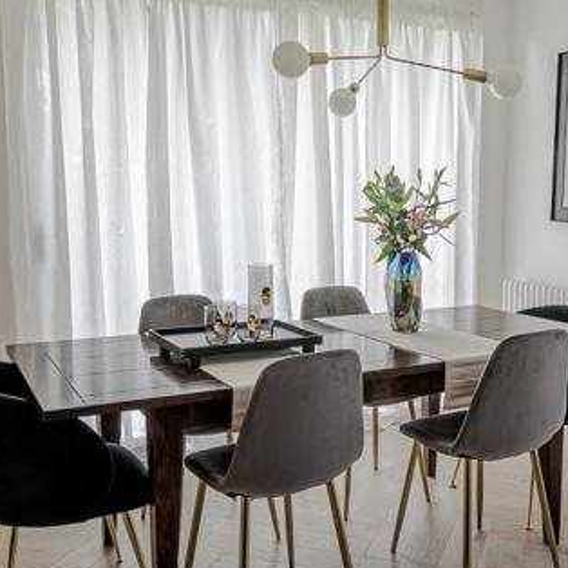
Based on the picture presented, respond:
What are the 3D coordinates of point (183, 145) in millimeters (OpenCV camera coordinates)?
(-494, -706, 4228)

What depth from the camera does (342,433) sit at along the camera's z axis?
2.36 metres

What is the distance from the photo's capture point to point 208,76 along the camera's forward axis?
13.8 feet

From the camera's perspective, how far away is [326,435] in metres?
2.32

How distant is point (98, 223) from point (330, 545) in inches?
76.9

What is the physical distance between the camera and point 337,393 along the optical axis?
2291mm

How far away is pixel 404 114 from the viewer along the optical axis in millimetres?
4644

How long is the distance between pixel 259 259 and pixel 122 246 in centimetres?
72

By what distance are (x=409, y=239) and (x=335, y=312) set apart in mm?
767

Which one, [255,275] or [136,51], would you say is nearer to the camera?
[255,275]

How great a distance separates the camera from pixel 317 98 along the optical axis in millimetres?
4432

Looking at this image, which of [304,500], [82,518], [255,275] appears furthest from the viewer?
[304,500]

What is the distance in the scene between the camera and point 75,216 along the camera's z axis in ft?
13.4

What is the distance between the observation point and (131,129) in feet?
13.6

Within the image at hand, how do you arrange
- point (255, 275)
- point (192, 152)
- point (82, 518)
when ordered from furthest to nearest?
point (192, 152) > point (255, 275) > point (82, 518)

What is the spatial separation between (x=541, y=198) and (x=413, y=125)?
874 mm

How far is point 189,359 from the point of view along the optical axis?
261cm

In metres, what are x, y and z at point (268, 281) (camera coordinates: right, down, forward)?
(-0.04, -0.01, 2.87)

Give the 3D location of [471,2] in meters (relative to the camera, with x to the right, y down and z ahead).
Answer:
(1.13, -1.69, 4.75)

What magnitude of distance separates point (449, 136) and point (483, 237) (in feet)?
2.21

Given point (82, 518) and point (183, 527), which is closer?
point (82, 518)

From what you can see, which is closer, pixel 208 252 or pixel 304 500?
pixel 304 500

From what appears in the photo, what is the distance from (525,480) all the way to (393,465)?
66 centimetres
